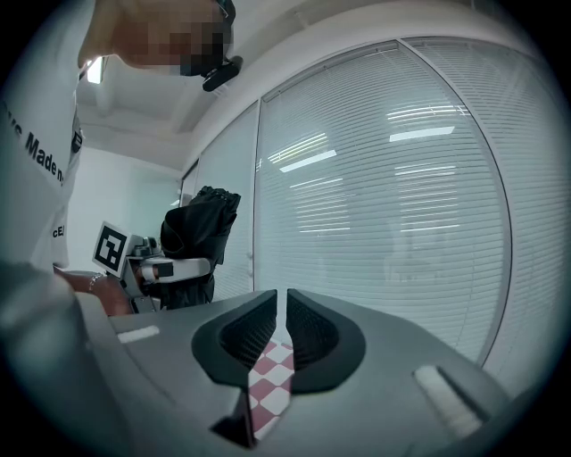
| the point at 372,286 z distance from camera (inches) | 15.5 |
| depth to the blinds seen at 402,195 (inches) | 14.2 |
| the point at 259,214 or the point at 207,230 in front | point at 207,230 |
